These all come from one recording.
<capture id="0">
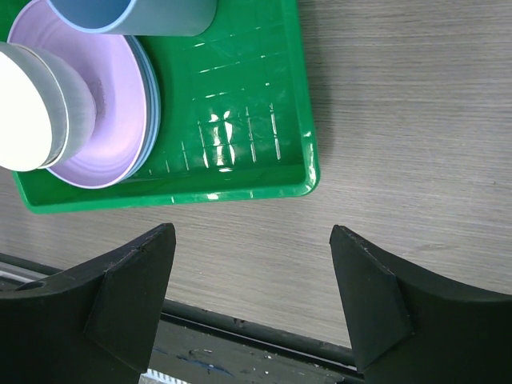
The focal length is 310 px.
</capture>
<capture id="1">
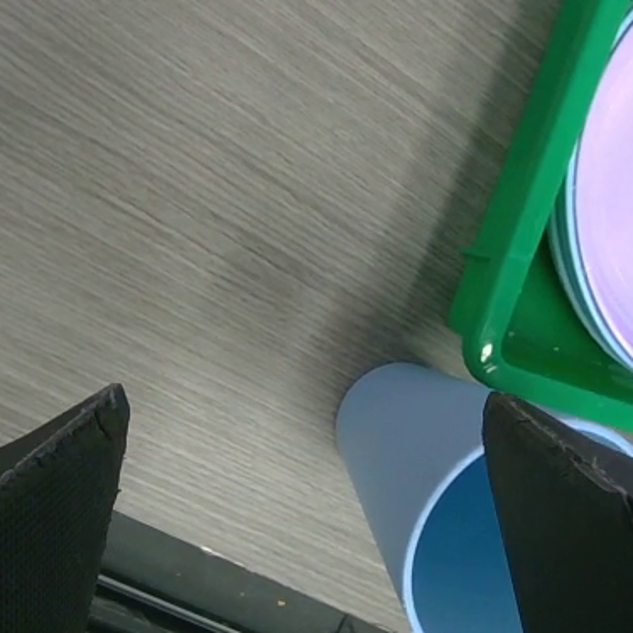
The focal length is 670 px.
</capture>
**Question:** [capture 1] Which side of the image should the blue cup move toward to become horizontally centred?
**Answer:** left

